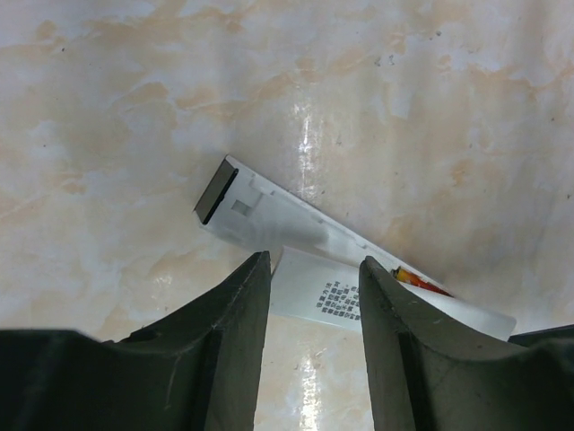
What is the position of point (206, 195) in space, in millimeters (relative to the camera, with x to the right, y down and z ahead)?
(-32, -8, 160)

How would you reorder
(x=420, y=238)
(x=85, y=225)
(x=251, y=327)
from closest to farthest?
(x=251, y=327) → (x=85, y=225) → (x=420, y=238)

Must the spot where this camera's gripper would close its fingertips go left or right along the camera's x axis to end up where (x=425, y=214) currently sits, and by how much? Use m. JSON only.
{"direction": "right", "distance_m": 0.066}

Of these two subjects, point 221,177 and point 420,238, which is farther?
point 420,238

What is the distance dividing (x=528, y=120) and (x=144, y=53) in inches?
7.93

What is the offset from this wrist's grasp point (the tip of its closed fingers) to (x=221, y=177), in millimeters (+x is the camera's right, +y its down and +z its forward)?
(-35, -34, 6)

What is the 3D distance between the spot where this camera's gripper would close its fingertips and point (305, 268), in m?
0.006

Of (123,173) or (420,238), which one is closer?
(123,173)

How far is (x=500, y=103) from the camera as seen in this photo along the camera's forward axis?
0.661 feet

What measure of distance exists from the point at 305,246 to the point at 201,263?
47 mm

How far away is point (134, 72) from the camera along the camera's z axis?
14.6 centimetres

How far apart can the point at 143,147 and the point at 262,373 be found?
127 millimetres

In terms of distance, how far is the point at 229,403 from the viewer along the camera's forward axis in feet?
0.259

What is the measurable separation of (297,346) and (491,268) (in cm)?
13.2

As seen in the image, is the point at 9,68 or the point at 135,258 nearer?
the point at 9,68

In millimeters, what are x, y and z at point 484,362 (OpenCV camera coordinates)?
(22, 16, 41)

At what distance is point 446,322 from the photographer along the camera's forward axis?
0.269ft

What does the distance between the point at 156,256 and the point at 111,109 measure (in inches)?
2.41

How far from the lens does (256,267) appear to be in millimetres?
127

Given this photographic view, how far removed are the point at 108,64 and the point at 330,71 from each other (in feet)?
0.287

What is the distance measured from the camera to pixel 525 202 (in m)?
0.229

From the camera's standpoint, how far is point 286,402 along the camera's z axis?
0.701ft

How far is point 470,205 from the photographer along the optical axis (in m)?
0.215

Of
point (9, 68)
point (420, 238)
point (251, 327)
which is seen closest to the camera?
point (251, 327)

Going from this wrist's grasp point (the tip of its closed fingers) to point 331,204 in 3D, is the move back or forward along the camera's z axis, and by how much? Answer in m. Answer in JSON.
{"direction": "forward", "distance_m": 0.038}

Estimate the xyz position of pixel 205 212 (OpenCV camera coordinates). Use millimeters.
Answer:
(-31, -1, 154)

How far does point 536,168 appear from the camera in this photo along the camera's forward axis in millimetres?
224
